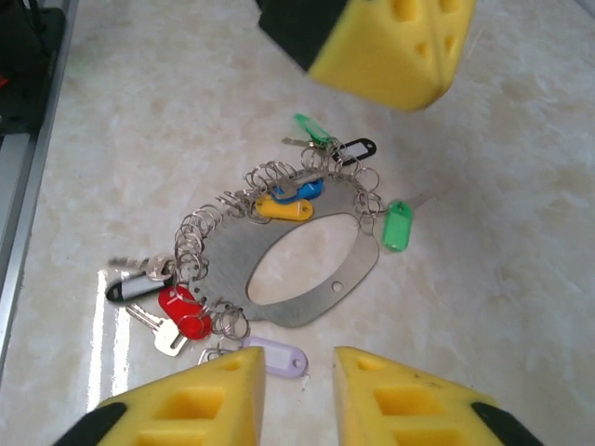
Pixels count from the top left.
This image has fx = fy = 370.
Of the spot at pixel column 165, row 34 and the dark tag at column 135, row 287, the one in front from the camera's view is the dark tag at column 135, row 287.
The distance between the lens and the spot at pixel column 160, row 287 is two hundred seventy-two millimetres.
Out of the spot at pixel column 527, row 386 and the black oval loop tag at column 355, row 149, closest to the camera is the spot at pixel column 527, row 386.
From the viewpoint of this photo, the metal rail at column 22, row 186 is three hundred fifteen millimetres away.
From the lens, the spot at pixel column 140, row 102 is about three hundred seventy-three millimetres away.
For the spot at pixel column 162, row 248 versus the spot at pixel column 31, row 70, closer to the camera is the spot at pixel column 162, row 248.
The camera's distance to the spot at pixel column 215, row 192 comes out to three hundred twenty-one millimetres.
